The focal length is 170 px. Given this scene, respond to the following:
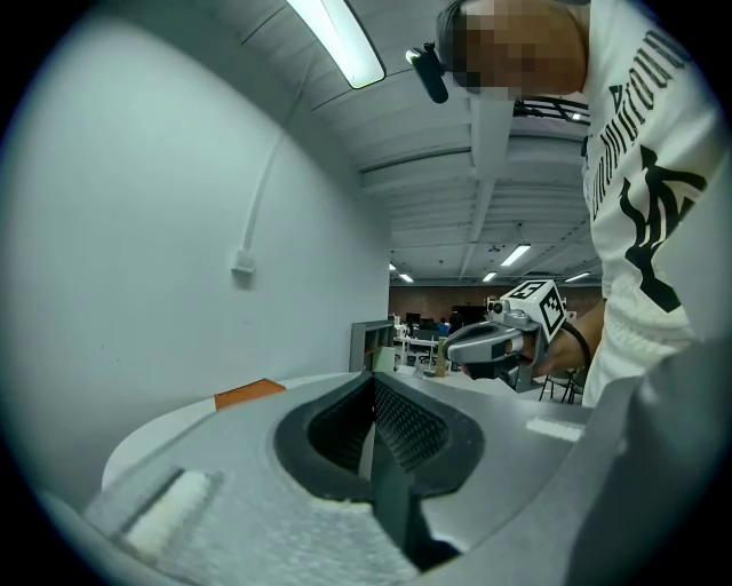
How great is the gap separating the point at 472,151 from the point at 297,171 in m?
1.440

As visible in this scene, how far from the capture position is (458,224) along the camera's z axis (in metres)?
2.589

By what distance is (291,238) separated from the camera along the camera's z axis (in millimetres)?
927

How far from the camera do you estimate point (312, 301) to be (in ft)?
3.637

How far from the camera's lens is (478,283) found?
4.796 metres

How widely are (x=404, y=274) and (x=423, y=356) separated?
2.329 meters

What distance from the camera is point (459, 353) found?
0.200m

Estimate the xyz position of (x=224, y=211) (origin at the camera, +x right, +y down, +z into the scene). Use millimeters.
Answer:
(-615, -345, 573)

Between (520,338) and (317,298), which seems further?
(317,298)

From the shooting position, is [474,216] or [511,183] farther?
[474,216]

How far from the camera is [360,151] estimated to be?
138.0 cm

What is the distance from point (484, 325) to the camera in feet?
0.800

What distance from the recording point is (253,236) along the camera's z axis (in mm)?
715

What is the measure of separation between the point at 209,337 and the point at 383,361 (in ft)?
5.668

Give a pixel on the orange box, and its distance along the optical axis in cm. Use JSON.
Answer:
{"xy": [247, 394], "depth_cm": 53.2}

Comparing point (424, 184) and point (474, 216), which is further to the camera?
point (474, 216)

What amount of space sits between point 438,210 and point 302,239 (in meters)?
2.109

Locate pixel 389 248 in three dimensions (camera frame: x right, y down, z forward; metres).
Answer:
(0.311, -0.635, 2.511)
